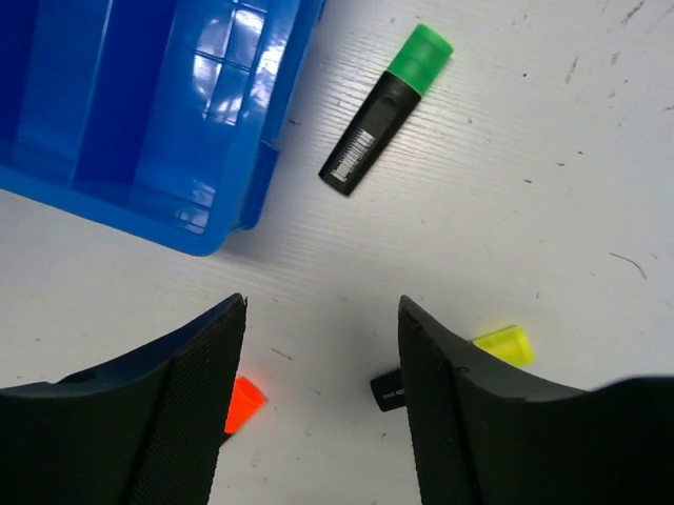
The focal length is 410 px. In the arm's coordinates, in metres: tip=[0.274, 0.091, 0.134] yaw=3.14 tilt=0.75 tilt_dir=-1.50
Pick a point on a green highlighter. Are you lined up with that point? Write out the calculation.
Green highlighter: at (422, 58)
Spot straight below the gripper: (341, 258)
Gap right in the image ~ 0.047 m
Gap up in the image ~ 0.118 m
Image right, in the arm's axes = (cos(yaw), sin(yaw)) = (cos(3.14), sin(3.14)) = (-1.000, 0.002)
Image up, in the arm's axes = (-sin(yaw), cos(yaw)) = (-0.002, -1.000)
Move = gap right * image right + gap up * image up = 0.047 * (-1.000, 0.002) + 0.118 * (-0.002, -1.000) = (-0.047, -0.118) m
Goal = tip + move = (0.274, 0.091) + (-0.047, -0.118) = (0.227, -0.027) m
Length of the move = sqrt((-0.047)**2 + (-0.118)**2) = 0.127 m
Lined up (within 0.02 m)? 0.127 >= 0.02, so no
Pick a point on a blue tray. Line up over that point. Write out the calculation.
Blue tray: at (143, 107)
Spot straight below the gripper: (341, 258)
Gap right in the image ~ -0.120 m
Gap up in the image ~ 0.094 m
Image right, in the arm's axes = (cos(yaw), sin(yaw)) = (cos(3.14), sin(3.14)) = (-1.000, 0.002)
Image up, in the arm's axes = (-sin(yaw), cos(yaw)) = (-0.002, -1.000)
Move = gap right * image right + gap up * image up = -0.120 * (-1.000, 0.002) + 0.094 * (-0.002, -1.000) = (0.120, -0.094) m
Goal = tip + move = (0.274, 0.091) + (0.120, -0.094) = (0.394, -0.003) m
Length of the move = sqrt(0.120**2 + (-0.094)**2) = 0.152 m
Lined up before the move (within 0.02 m)? 0.152 >= 0.02, so no
